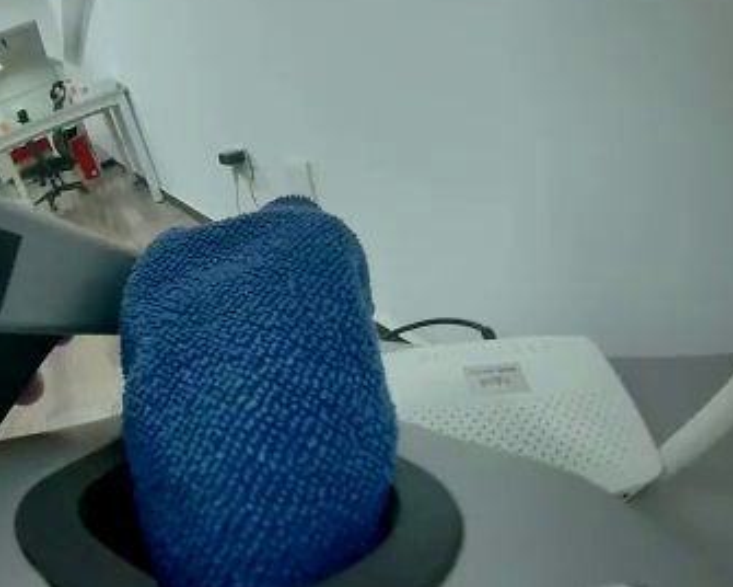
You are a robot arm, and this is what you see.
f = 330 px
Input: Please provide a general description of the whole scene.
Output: A blue textured cloth item fills the foreground, in front of a white device with a perforated casing. Behind them is a plain, pale wall with an outlet that has a black plug in it. At the upper left, a white table and an office chair stand on a light wood-look floor.
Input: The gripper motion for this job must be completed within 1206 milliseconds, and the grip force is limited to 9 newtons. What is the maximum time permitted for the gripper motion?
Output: The gripper motion must be completed within 1206 milliseconds.
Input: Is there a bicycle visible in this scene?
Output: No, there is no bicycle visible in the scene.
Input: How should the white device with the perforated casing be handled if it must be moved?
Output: Gently, without straining its cable or antenna.
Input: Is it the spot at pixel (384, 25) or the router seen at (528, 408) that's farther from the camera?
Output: The spot at pixel (384, 25).
